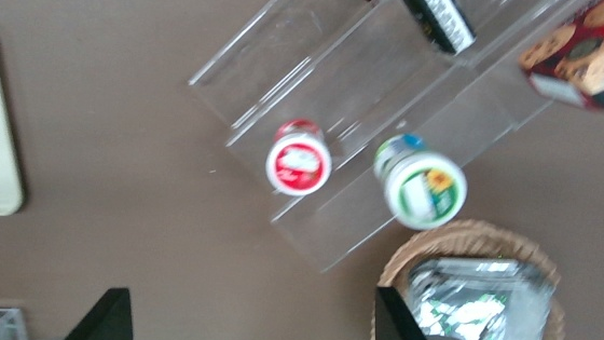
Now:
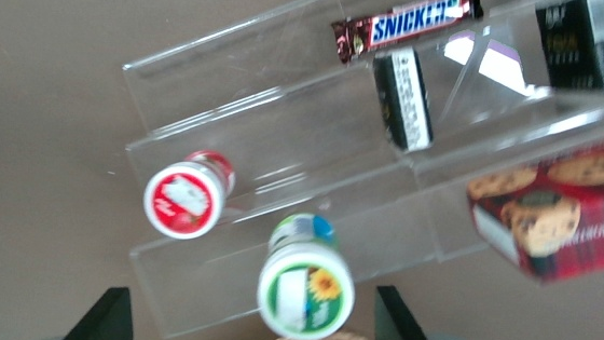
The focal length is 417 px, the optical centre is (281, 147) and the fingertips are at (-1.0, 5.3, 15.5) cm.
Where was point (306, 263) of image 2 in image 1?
[419, 170]
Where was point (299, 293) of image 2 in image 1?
[421, 193]
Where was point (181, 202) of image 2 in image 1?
[298, 166]
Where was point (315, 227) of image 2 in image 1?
[408, 142]
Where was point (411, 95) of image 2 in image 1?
[443, 7]
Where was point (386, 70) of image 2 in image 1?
out of view
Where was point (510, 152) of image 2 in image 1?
[544, 17]
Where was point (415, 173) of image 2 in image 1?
[470, 68]
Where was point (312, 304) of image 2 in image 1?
[434, 197]
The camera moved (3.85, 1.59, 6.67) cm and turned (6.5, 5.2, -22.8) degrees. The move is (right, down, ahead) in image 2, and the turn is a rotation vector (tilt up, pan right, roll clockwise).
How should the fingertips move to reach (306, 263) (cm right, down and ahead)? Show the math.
In image 1: (419, 170)
Lens distortion: small
Without the rotation = (419, 170) rotated by (-6.5, -5.2, 22.8) degrees = (353, 260)
Disparity in x = 353 - 306 = 47 px
Pixels from centre = 353 - 281 = 72 px
Depth = (focal length · move right - pixels from centre · move ahead) / disparity = (417 · 3.85 - 72 · 6.67) / 47 = (1605.45 - 480.24) / 47 = 1125.21 / 47 = 23.9 cm
Right of the camera = (x - centre x) · depth / focal length = (306 - 281) · 23.9 / 417 = 1.4 cm
Down from the camera = (y - centre y) · depth / focal length = (263 - 147) · 23.9 / 417 = 6.6 cm
From the fingertips = (right, down, depth) - fingertips = (1.4, 6.6, 23.9) - (-1.0, 5.3, 15.5) = (2.4, 1.3, 8.4) cm
Between the fingers? no
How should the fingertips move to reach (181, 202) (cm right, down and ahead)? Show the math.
In image 1: (298, 166)
Lens distortion: small
Without the rotation = (298, 166) rotated by (-6.5, -5.2, 22.8) degrees = (243, 210)
Disparity in x = 243 - 181 = 62 px
Pixels from centre = 243 - 281 = -38 px
Depth = (focal length · move right - pixels from centre · move ahead) / disparity = (417 · 3.85 - (-38) · 6.67) / 62 = (1605.45 - (-253.46)) / 62 = 1858.91 / 62 = 30.0 cm
Right of the camera = (x - centre x) · depth / focal length = (181 - 281) · 30.0 / 417 = -7.2 cm
Down from the camera = (y - centre y) · depth / focal length = (202 - 147) · 30.0 / 417 = 4.0 cm
From the fingertips = (right, down, depth) - fingertips = (-7.2, 4.0, 30.0) - (-1.0, 5.3, 15.5) = (-6.2, -1.3, 14.5) cm
Between the fingers? no
